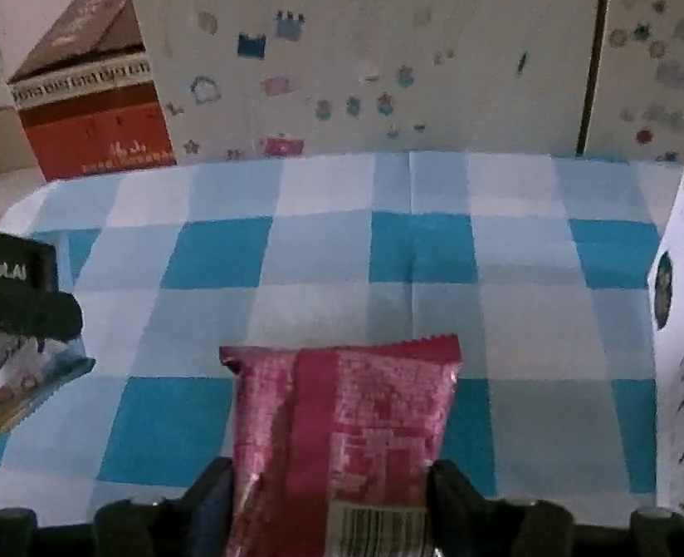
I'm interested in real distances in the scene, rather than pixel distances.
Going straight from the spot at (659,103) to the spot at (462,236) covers 7 in.
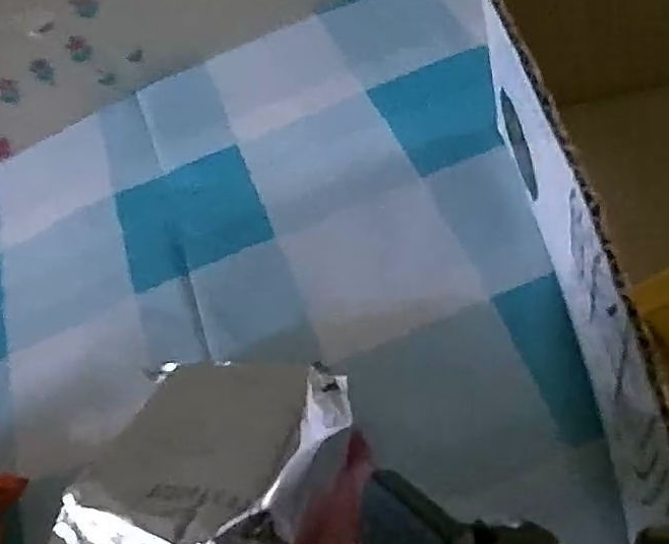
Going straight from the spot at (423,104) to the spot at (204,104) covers 4 in.
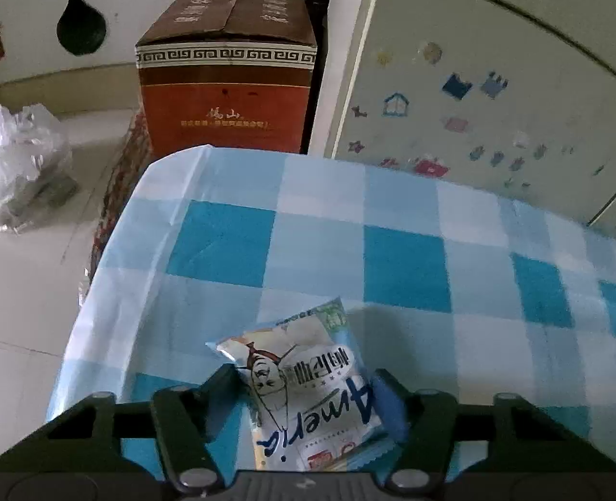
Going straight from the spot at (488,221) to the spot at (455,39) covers 5 in.
